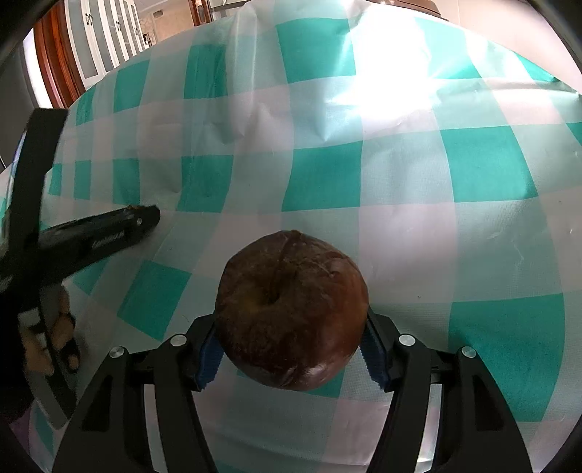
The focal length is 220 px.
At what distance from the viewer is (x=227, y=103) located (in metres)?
0.156

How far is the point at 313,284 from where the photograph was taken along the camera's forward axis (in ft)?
0.235

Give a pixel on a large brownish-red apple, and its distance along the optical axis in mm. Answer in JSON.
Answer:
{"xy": [291, 313], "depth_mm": 69}

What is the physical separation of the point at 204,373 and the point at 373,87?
0.622 feet

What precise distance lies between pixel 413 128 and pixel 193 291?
184mm

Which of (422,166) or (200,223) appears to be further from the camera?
(200,223)

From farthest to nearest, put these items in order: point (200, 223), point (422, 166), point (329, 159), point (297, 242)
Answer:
point (200, 223), point (329, 159), point (422, 166), point (297, 242)

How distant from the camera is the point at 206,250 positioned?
158mm

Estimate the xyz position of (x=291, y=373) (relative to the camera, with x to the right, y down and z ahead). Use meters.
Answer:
(-0.001, 0.043, 0.065)

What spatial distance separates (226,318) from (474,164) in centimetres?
14.3

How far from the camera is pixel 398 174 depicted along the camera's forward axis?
0.389 ft

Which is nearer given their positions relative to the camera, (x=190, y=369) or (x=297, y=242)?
(x=190, y=369)

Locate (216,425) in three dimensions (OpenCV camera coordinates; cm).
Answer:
(-4.1, 9.8, 8.5)

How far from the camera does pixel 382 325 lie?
0.086 m

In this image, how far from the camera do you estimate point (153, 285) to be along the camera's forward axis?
5.71 inches

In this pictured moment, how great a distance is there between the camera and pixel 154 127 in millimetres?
170

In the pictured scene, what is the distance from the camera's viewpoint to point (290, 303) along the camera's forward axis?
0.231ft

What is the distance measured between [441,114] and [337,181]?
91 mm
